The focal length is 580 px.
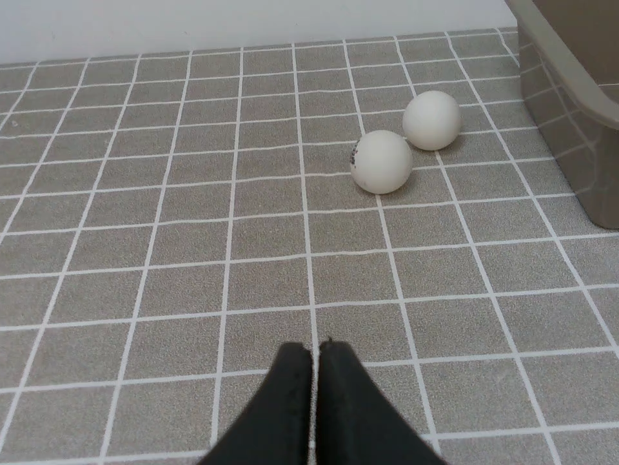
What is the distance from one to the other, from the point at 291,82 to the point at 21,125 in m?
0.211

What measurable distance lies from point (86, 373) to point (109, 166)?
0.171m

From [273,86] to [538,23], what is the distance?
21.3 cm

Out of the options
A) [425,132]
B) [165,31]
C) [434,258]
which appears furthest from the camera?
[165,31]

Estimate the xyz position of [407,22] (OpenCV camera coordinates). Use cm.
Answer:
(8.9, -19.1, 53.6)

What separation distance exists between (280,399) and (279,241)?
249 mm

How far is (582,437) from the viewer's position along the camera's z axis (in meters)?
0.244

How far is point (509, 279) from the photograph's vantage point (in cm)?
31.1

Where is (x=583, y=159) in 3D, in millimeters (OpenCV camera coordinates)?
(152, -40, 328)

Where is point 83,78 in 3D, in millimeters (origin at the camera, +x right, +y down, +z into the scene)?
(-192, -130, 495)

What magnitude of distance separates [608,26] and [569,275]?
0.779 ft

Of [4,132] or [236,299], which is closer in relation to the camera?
[236,299]

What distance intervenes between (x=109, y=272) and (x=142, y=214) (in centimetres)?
4.9

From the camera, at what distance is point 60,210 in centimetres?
36.3

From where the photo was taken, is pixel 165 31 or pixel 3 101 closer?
pixel 3 101

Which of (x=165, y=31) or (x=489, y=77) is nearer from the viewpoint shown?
(x=489, y=77)

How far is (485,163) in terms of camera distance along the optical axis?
0.391m

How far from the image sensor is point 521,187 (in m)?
0.371

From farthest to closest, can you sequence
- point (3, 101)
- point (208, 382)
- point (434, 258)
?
point (3, 101) → point (434, 258) → point (208, 382)

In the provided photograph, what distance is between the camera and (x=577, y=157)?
33.8 cm

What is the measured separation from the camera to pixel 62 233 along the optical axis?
1.139ft

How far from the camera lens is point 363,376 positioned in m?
0.098

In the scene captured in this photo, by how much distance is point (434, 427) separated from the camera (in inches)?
9.79
